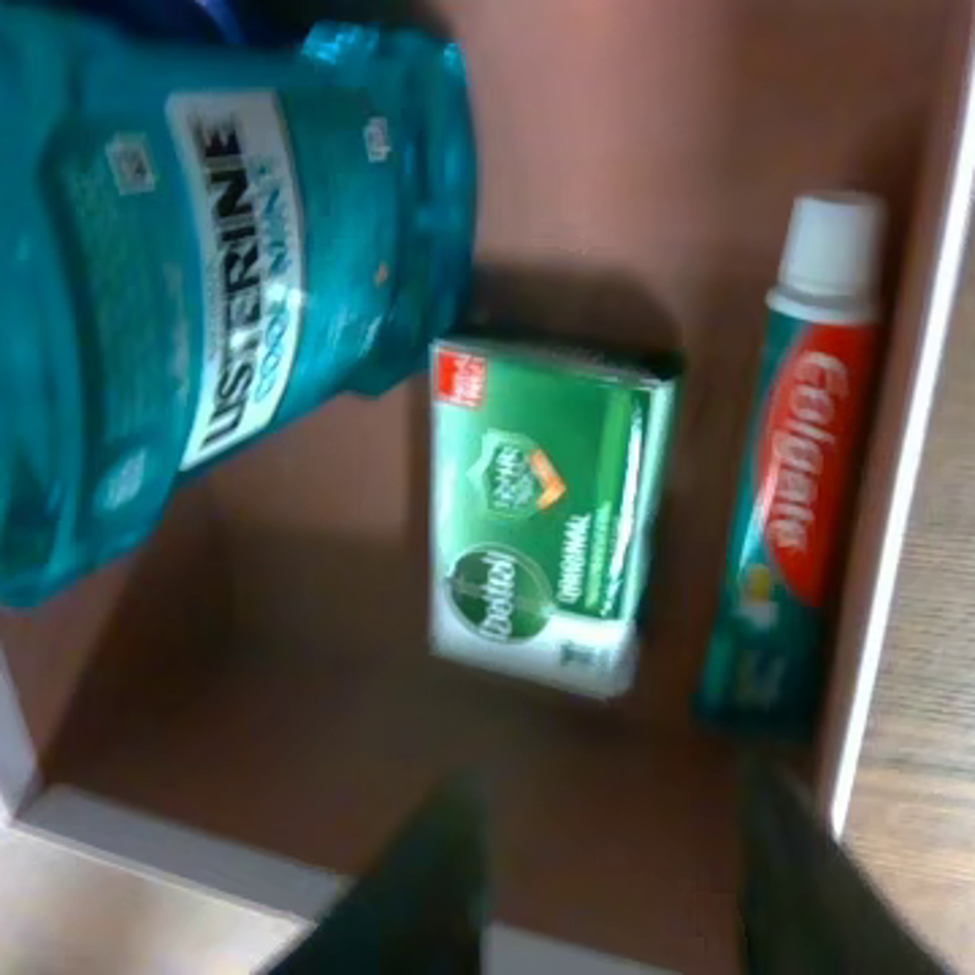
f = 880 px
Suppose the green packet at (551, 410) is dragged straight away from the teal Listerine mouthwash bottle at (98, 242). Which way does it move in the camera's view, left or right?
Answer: right
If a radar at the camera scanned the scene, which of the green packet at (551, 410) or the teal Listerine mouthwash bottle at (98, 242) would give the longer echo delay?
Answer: the green packet
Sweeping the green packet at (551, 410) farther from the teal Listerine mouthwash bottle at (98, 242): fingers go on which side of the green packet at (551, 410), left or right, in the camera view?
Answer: left
